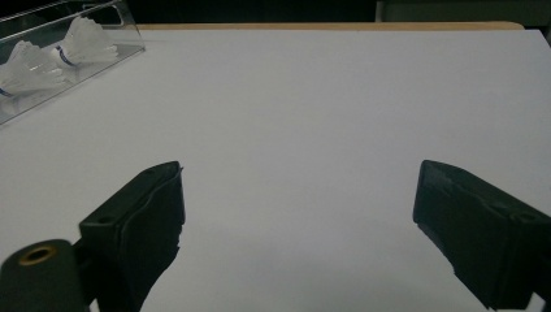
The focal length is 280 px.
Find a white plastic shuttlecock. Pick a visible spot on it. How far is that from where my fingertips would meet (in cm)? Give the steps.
Where the fingertips would meet: pixel (297, 172), depth ~ 11.2 cm
White plastic shuttlecock: pixel (31, 73), depth ~ 34.6 cm
Ahead = object depth - fingertip depth = 34.6 - 11.2 = 23.4 cm
Right of the fingertips ~ -30.9 cm
Down from the fingertips ~ -10.8 cm
Distance = sqrt(ahead**2 + right**2 + down**2) = sqrt(23.4**2 + (-30.9)**2 + (-10.8)**2) = 40.2 cm
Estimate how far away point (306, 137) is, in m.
0.23
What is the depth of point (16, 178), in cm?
24.0
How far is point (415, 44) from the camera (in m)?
0.34
